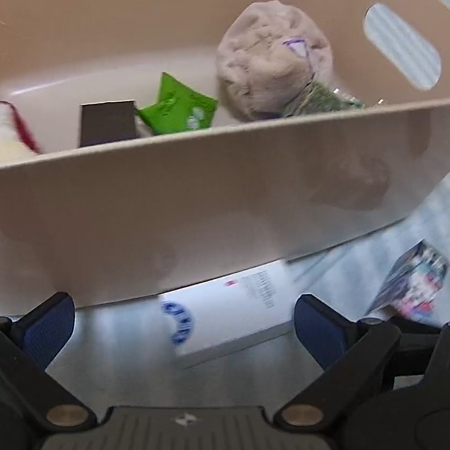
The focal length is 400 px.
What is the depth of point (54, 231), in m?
0.109
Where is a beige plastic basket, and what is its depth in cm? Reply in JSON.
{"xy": [131, 222], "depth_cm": 11.5}
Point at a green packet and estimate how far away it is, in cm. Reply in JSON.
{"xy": [178, 105], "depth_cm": 24.4}
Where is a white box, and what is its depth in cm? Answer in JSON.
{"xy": [228, 313], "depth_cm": 16.7}
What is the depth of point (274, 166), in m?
0.110
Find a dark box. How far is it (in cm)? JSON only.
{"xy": [107, 121], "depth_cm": 21.2}
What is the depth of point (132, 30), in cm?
26.4
